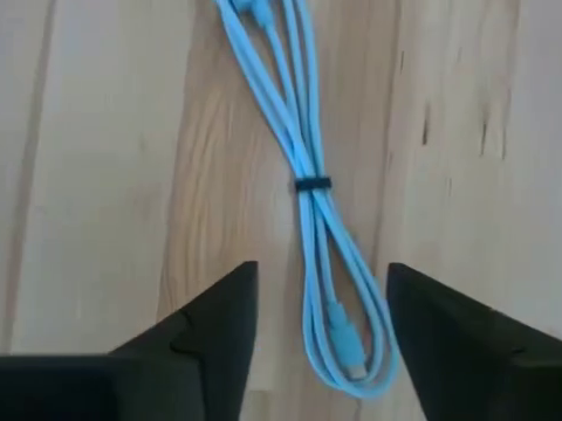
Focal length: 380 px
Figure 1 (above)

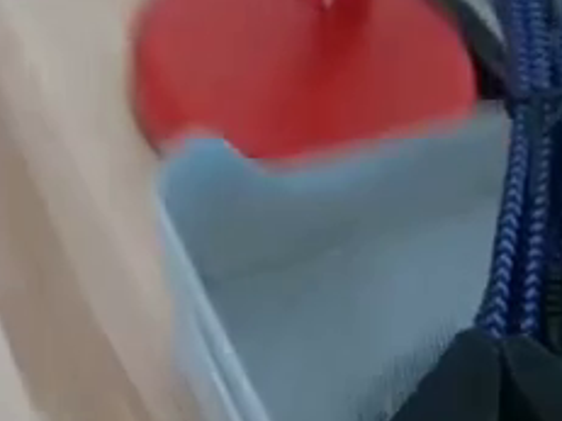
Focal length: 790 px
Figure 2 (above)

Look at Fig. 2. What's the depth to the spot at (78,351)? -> 27.0 cm
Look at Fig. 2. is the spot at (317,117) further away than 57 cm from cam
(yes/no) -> no
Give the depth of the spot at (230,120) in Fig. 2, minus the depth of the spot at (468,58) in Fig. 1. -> 14.9 cm
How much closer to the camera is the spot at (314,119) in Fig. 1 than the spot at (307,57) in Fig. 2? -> 19.3 cm
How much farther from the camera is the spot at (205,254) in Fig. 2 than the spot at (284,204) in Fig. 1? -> 11.7 cm
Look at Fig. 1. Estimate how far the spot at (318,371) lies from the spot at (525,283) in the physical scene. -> 9.5 cm
